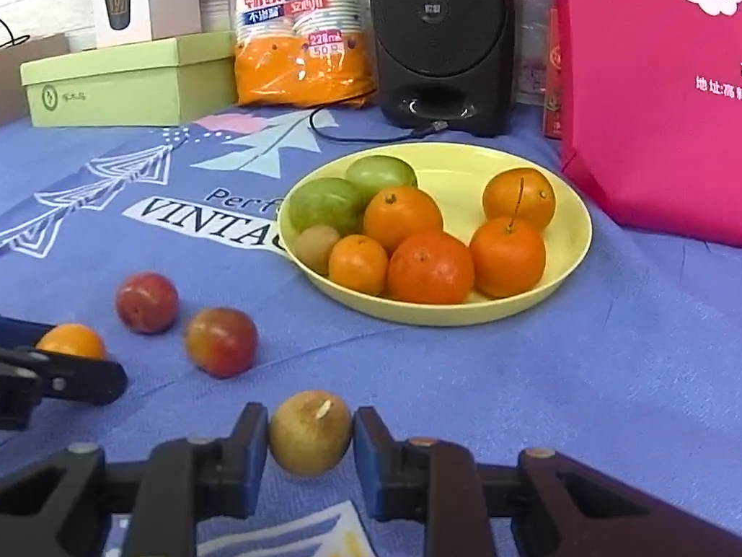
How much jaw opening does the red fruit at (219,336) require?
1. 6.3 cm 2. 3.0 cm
2
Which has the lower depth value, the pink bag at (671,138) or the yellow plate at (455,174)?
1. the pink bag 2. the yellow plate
1
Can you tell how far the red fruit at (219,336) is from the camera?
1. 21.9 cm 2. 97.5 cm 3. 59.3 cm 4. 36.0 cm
1
